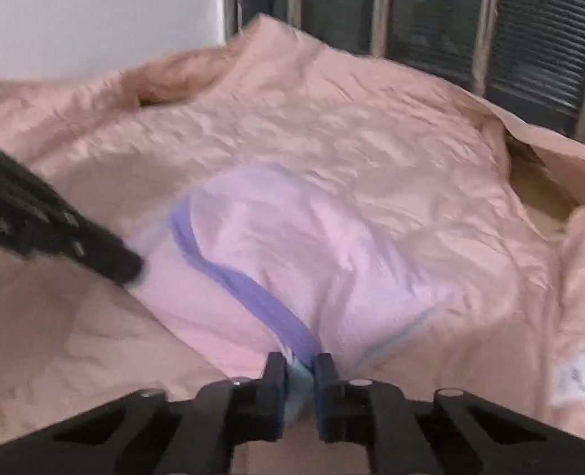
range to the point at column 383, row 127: 15.2 inches
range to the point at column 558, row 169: 10.4 inches
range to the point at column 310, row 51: 19.0 inches
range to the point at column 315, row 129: 15.1 inches
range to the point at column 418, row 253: 9.4 inches
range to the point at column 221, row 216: 8.1 inches
